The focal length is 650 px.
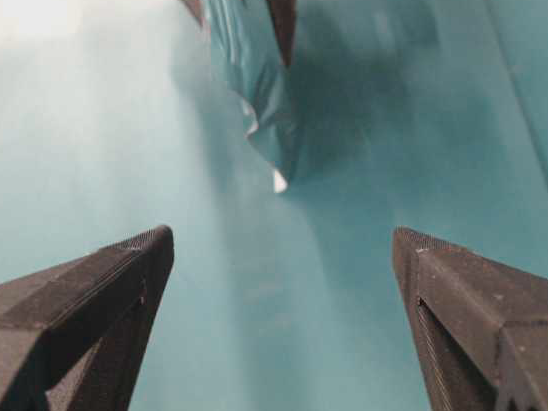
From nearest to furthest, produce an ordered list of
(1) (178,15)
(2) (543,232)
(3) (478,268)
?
1. (3) (478,268)
2. (2) (543,232)
3. (1) (178,15)

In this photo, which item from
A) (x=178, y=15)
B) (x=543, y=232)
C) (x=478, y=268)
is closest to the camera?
(x=478, y=268)

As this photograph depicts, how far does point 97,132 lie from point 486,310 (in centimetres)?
33.6

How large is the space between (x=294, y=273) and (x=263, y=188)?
0.053 metres

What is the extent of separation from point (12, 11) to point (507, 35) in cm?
30.8

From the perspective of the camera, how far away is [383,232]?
0.361 meters

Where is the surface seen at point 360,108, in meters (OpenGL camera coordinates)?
(0.051, 0.057, -0.380)

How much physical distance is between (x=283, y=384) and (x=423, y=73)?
195 millimetres

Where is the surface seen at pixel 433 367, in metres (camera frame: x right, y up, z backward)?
(0.031, -0.031, -0.123)

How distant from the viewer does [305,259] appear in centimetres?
36.3

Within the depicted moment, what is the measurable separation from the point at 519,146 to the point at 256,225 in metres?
0.155

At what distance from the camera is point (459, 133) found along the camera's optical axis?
1.212 feet

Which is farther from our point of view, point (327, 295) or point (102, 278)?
point (327, 295)

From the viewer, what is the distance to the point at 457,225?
357mm

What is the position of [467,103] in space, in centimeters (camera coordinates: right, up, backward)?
(11.1, 5.9, -37.3)

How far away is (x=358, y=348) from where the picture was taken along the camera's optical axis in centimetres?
34.8

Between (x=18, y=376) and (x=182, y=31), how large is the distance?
34.6 centimetres

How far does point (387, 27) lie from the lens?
39.0cm

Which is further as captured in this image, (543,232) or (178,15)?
(178,15)

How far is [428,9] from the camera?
0.389 meters

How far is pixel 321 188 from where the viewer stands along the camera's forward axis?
0.371m

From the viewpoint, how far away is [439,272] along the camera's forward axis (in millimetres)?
116
